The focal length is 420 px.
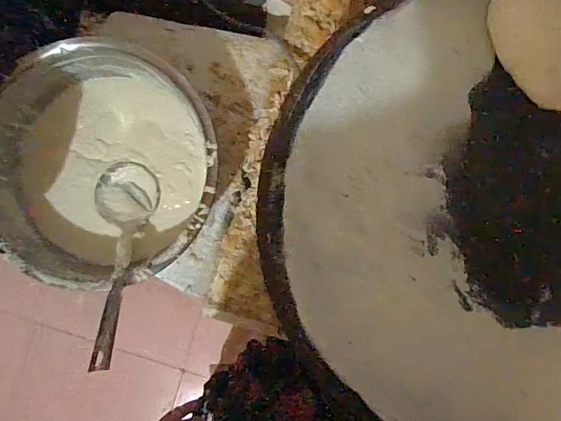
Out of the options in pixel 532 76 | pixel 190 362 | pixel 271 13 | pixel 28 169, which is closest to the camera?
pixel 532 76

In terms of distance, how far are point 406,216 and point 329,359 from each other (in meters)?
0.178

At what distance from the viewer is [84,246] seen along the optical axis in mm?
726

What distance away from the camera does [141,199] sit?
0.750 meters

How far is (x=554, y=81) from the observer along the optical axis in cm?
45.0

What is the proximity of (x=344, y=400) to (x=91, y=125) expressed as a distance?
0.614 m

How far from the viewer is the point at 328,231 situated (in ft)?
1.536

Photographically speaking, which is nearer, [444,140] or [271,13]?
[444,140]

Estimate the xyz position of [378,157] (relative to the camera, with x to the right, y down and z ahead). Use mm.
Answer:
(109, -57, 470)

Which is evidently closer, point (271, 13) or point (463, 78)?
point (463, 78)

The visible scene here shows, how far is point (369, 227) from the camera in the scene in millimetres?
463

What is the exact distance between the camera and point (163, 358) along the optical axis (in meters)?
1.279

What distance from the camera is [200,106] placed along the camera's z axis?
2.138 ft

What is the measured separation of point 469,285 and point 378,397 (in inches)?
6.09

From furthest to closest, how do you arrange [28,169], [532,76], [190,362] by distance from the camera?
1. [190,362]
2. [28,169]
3. [532,76]

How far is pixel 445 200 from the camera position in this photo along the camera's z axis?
0.463 m

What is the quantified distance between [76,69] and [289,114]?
1.462 ft

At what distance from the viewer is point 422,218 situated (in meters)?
0.460

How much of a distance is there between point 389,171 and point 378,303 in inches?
5.71

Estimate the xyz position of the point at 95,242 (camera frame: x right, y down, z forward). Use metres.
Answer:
(-0.323, 0.058, 0.738)

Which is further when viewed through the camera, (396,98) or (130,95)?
(130,95)

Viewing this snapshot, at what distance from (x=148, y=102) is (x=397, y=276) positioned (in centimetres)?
55.3

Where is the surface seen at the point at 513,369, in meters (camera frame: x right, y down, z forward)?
(0.248, 0.171, 0.448)
